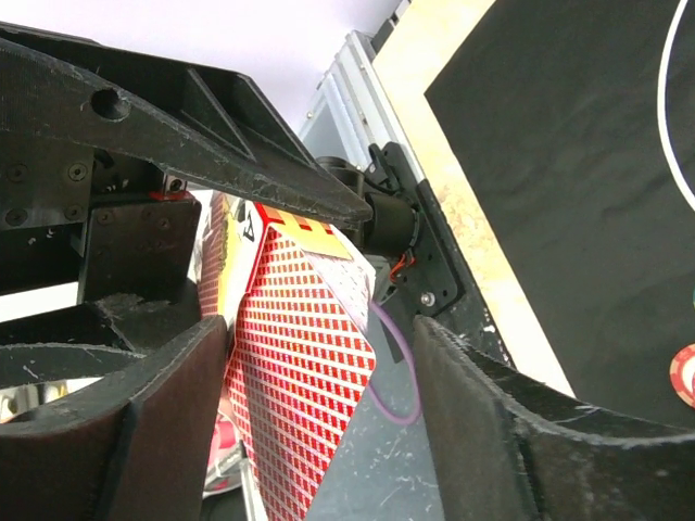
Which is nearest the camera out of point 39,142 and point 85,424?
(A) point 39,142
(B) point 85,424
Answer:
(B) point 85,424
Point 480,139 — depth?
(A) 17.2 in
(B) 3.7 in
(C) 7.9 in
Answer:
(A) 17.2 in
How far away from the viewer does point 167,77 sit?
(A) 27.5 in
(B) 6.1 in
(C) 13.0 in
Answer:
(B) 6.1 in
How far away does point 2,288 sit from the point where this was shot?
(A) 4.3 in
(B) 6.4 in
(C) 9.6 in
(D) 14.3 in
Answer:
(B) 6.4 in
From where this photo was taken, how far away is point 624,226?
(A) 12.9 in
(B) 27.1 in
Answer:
(A) 12.9 in
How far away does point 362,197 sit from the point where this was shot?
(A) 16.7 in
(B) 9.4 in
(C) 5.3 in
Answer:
(A) 16.7 in
